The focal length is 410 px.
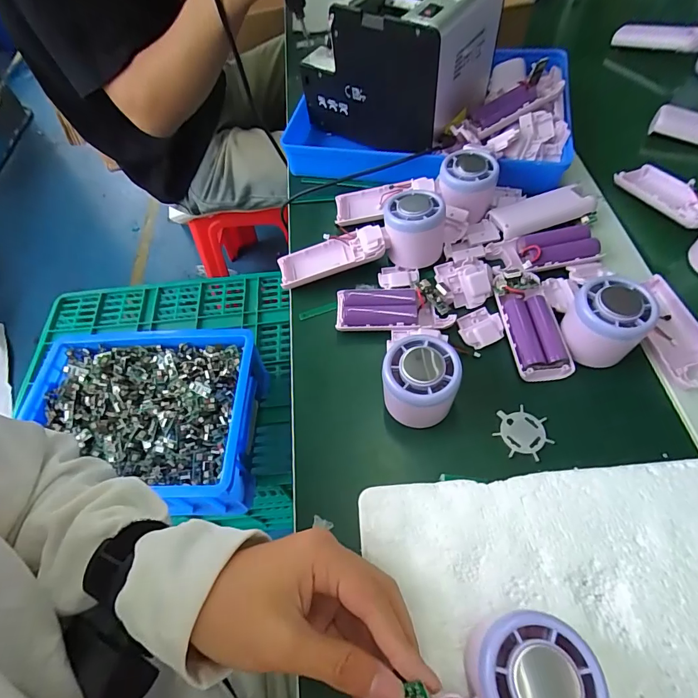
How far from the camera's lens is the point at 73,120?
70.3 cm

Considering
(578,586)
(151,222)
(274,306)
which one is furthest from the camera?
(151,222)

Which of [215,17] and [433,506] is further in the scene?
[215,17]

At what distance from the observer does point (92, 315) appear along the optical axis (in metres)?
0.88

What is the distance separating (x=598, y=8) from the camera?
100.5 centimetres

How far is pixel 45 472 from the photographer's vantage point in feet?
0.98

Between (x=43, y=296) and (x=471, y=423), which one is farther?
(x=43, y=296)

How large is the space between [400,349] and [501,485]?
0.12 m

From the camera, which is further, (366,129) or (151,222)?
(151,222)

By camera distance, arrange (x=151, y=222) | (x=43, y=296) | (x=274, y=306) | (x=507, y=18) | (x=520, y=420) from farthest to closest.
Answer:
(x=43, y=296) → (x=151, y=222) → (x=274, y=306) → (x=507, y=18) → (x=520, y=420)

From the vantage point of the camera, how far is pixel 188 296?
0.87 metres

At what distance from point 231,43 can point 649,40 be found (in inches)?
21.45

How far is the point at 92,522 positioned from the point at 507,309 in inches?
13.69

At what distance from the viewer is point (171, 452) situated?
1.997 feet

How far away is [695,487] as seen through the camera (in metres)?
0.28

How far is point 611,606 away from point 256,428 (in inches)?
21.76

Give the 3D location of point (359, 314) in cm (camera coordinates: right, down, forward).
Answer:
(1.0, -3.1, 36.7)

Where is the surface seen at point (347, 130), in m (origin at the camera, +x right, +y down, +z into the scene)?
(-0.002, -0.266, 0.503)

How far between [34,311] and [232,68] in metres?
1.56

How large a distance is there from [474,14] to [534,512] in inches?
16.75

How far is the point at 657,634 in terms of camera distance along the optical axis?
23.9 centimetres

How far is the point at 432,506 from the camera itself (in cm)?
28.7

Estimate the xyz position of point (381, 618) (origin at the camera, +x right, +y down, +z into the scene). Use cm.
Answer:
(1.7, 14.1, 21.8)
